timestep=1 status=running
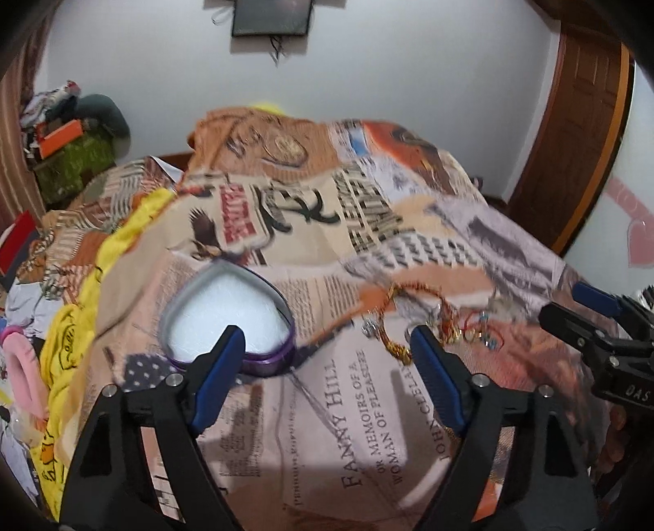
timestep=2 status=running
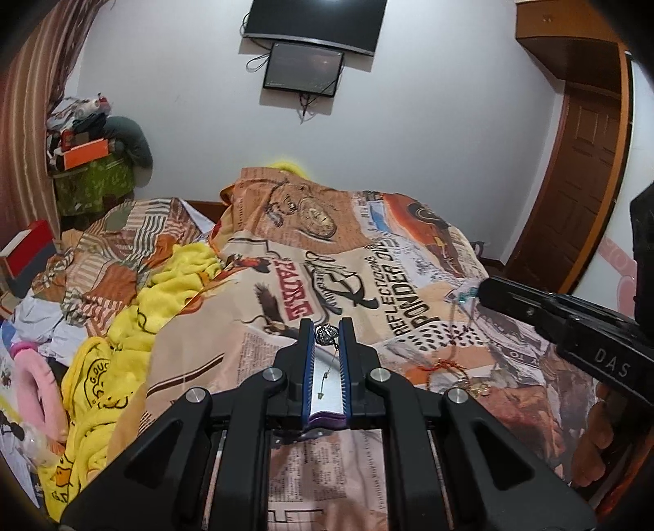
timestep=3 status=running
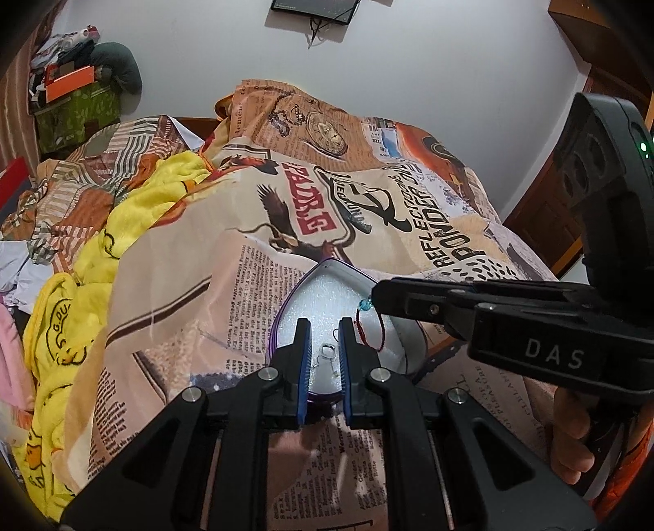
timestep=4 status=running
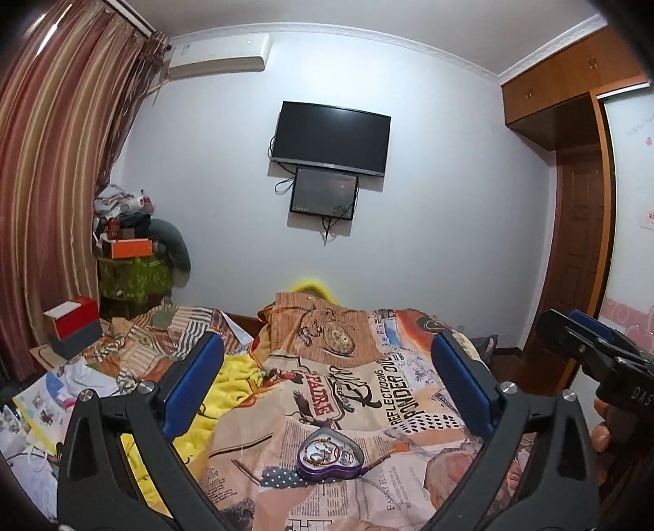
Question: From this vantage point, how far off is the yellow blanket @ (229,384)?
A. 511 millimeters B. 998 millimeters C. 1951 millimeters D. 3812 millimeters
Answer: A

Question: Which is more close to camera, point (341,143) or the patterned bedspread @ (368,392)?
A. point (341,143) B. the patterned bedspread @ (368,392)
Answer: B

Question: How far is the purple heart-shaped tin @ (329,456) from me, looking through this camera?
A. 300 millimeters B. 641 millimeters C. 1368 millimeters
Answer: A

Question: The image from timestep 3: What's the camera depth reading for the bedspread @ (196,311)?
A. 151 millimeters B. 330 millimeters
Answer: A

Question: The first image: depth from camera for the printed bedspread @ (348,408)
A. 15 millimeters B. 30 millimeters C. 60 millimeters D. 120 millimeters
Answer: D

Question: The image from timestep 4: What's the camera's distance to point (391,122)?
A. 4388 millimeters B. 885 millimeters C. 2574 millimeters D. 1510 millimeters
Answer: D

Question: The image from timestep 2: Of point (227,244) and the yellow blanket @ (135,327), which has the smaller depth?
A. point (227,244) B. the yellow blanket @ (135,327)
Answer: B

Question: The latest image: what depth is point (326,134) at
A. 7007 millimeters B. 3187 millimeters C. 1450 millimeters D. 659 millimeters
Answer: C

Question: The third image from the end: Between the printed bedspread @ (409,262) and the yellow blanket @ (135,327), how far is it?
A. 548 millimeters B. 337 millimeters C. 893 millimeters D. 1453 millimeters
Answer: A

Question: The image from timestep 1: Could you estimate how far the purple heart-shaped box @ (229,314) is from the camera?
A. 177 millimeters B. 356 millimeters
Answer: A

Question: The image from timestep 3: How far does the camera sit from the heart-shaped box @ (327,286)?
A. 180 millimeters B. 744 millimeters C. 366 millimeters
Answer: A

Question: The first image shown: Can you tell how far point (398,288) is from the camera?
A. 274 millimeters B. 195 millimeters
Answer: B

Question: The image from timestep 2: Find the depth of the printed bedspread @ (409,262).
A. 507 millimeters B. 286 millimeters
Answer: A

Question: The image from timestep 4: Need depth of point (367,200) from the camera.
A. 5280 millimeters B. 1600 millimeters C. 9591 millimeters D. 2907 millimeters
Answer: B

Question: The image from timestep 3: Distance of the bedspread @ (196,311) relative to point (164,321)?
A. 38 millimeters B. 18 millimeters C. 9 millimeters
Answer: A

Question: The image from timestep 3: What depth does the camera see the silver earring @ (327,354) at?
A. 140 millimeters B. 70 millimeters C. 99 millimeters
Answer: A

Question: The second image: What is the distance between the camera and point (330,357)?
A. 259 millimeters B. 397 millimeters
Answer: A

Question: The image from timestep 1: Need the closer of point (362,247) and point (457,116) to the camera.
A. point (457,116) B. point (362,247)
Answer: B

